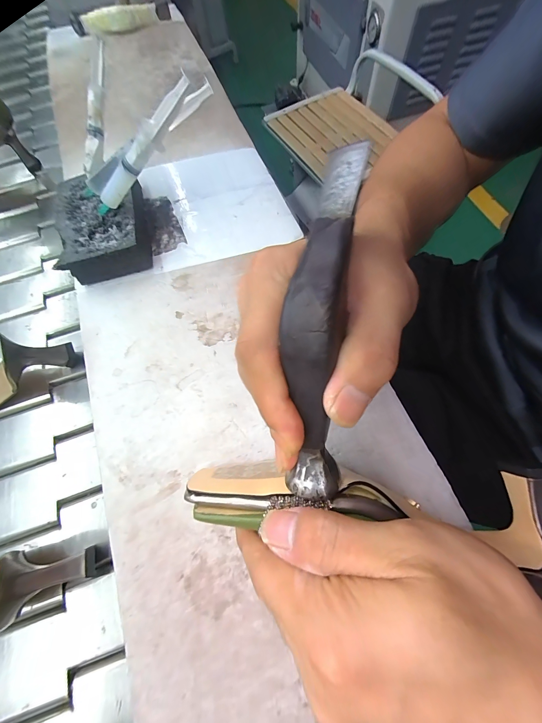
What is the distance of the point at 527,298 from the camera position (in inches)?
10.32

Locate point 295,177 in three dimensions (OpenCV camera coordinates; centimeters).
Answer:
(9.2, -69.5, 108.2)

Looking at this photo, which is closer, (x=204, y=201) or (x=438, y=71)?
(x=204, y=201)

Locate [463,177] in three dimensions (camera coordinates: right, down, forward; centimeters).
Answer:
(18.7, -17.9, 27.8)

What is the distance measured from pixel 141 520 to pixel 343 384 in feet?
0.64

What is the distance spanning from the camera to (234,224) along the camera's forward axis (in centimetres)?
32.4

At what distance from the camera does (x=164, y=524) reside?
21.3 centimetres

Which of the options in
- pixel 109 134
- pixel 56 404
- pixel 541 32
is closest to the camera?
pixel 541 32

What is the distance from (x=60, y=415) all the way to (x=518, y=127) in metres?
0.50

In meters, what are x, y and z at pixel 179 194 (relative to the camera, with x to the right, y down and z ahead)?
(-0.110, -0.200, 0.342)

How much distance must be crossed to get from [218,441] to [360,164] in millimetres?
207

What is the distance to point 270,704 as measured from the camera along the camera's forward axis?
175 mm

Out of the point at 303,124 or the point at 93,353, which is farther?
the point at 303,124

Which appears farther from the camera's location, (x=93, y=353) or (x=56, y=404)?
(x=56, y=404)

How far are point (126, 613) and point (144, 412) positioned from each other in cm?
13.8

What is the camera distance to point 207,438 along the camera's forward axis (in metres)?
0.24

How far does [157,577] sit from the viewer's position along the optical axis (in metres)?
0.20

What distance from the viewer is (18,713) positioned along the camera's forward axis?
22.0 centimetres

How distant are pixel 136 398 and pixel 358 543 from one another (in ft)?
0.69

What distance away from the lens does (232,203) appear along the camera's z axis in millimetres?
332

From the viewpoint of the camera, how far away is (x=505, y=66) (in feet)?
0.71

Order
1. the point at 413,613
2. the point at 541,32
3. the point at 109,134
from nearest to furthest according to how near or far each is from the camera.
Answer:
the point at 413,613 → the point at 541,32 → the point at 109,134

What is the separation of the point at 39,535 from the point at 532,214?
1.736 feet
